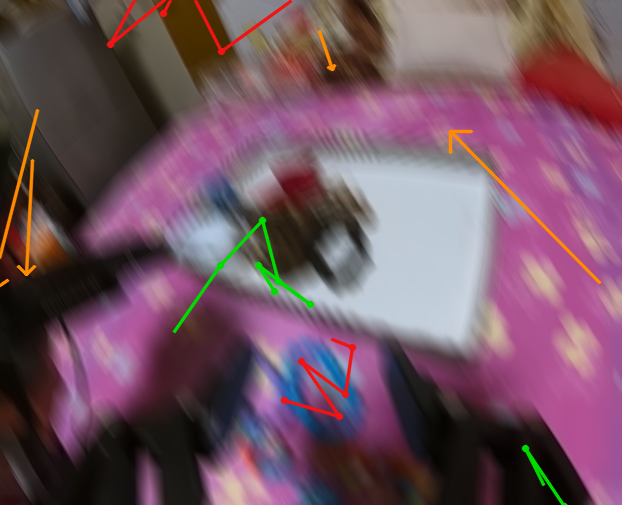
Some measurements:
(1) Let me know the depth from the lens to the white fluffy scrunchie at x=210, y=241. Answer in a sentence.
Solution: The white fluffy scrunchie at x=210, y=241 sits 0.280 m from the camera.
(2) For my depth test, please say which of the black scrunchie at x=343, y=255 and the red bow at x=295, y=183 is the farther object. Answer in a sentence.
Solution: Of the two, the black scrunchie at x=343, y=255 and the red bow at x=295, y=183, the farther is the red bow.
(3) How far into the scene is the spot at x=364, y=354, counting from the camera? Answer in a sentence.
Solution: As far as I can tell, the spot at x=364, y=354 is 0.190 m from the camera.
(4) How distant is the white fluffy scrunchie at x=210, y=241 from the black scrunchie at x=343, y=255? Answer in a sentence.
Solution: A straight line from the black scrunchie at x=343, y=255 to the white fluffy scrunchie at x=210, y=241 would be 0.137 m long.
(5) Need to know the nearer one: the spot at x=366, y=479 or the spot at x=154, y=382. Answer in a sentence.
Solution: Of the spot at x=366, y=479 and the spot at x=154, y=382, the camera is closer to the spot at x=366, y=479.
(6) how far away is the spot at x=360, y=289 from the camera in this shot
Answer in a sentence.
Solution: The distance from the camera to the spot at x=360, y=289 is 0.227 m.
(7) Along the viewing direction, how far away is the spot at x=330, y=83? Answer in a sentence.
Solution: Seen from the camera, the spot at x=330, y=83 lies at a depth of 0.797 m.
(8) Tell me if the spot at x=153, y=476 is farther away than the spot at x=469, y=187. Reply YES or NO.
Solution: NO.
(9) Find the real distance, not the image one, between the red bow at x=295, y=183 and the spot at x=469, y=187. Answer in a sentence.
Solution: The straight-line distance between the red bow at x=295, y=183 and the spot at x=469, y=187 is 0.200 m.
